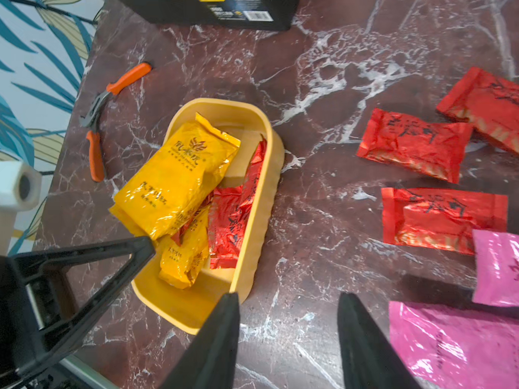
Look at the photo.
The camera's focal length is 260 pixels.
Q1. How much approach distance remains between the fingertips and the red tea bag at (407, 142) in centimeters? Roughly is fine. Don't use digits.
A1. Eighteen centimetres.

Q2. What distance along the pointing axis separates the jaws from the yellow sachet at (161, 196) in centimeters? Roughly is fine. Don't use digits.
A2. Twelve centimetres.

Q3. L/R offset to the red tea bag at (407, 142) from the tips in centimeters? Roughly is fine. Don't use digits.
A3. Twelve centimetres to the right.

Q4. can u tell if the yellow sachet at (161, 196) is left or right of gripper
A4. Left.

